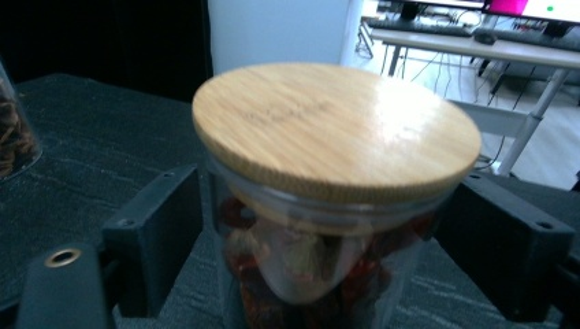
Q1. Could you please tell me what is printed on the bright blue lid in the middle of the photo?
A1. The lid in the middle isn't bright blue; it is a light wood color, and the faint marking on it is too blurry to read.

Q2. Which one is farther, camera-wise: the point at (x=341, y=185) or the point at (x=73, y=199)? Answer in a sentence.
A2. Out of the point at (x=341, y=185) and the point at (x=73, y=199), the one further from the camera is the point at (x=73, y=199).

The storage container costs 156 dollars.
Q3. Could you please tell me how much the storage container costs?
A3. The storage container costs 156 dollars.

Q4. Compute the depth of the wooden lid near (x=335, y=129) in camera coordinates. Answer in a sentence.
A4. The estimated depth of the wooden lid near (x=335, y=129) from the camera is 56 millimetres.

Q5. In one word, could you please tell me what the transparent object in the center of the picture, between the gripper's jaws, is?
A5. Jar

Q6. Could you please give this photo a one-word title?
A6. Jar

